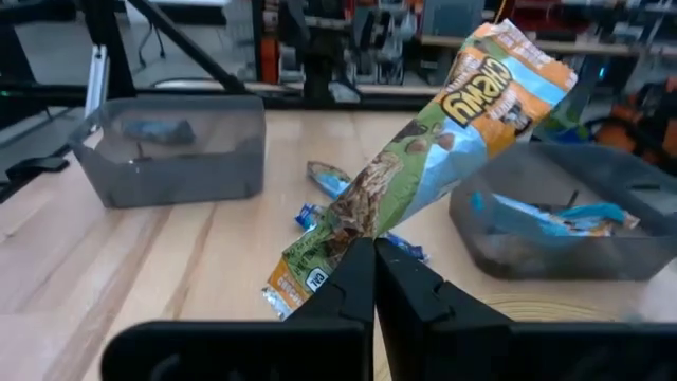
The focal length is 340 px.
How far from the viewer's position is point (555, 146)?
382 millimetres

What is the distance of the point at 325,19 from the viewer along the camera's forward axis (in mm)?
471

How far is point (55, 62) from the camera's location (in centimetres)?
301.9

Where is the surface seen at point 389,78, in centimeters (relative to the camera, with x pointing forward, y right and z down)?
(219.8, 32.0, -73.1)

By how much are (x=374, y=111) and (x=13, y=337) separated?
0.595m

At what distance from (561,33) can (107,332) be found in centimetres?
296.6

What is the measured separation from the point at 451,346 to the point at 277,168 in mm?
435

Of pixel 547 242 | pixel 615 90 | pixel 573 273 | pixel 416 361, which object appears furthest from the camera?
pixel 615 90

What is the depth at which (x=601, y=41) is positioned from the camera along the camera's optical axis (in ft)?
7.607

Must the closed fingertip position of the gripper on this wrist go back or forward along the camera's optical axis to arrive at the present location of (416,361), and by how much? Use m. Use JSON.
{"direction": "back", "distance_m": 0.044}

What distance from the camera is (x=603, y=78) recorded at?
3.261 metres

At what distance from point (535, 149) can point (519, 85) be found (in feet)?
1.017

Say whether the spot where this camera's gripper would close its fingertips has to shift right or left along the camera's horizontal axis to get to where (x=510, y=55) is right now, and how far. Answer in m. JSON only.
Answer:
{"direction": "right", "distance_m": 0.049}

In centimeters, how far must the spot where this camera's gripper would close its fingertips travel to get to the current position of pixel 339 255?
1.4

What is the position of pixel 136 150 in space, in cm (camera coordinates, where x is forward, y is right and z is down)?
(46.3, -27.9, -5.6)

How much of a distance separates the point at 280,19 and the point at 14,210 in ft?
1.233

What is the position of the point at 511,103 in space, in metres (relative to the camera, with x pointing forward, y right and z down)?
(0.115, 0.058, -0.030)

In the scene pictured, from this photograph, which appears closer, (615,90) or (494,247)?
(494,247)

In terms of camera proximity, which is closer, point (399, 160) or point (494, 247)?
point (399, 160)

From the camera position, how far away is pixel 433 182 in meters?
0.111

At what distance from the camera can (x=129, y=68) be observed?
60.5 centimetres

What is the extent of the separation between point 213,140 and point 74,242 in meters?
0.226

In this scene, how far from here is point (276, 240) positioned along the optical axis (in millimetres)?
345

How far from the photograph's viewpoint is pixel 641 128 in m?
2.148

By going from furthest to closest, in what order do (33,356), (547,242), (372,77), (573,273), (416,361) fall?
(372,77) → (573,273) → (547,242) → (33,356) → (416,361)

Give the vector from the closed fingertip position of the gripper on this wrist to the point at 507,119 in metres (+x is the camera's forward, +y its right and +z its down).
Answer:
(0.005, 0.046, -0.043)

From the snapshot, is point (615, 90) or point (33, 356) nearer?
point (33, 356)
